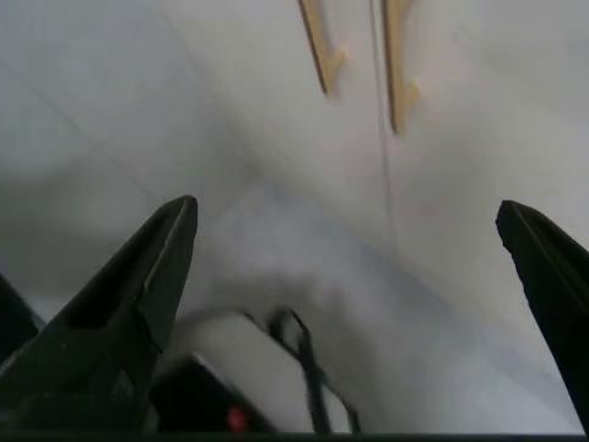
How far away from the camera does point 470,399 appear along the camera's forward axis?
2.424ft

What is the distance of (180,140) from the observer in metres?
0.85

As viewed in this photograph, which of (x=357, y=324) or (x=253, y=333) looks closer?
(x=253, y=333)

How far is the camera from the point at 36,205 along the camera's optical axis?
2.342ft

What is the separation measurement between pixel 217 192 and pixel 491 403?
2.465 feet

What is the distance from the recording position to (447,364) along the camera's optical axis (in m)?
0.78

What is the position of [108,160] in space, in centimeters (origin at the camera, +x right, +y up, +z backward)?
(-34.1, 11.2, -76.1)

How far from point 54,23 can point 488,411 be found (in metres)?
0.96

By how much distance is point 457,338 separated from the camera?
2.602ft

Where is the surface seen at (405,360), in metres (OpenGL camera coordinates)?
(0.224, -0.281, -0.799)

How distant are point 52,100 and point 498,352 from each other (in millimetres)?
901

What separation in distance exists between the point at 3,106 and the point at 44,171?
0.12 meters

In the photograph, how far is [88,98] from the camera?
2.227 ft

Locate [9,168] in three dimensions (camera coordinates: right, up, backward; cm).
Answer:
(-44.3, 8.1, -65.2)

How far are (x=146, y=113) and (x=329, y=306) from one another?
537mm

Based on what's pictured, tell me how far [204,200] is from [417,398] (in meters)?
0.65

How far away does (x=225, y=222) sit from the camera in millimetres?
1042

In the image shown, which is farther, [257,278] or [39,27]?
[257,278]

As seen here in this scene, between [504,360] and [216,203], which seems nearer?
[504,360]

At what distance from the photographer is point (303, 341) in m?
0.63

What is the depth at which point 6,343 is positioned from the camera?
1.585ft
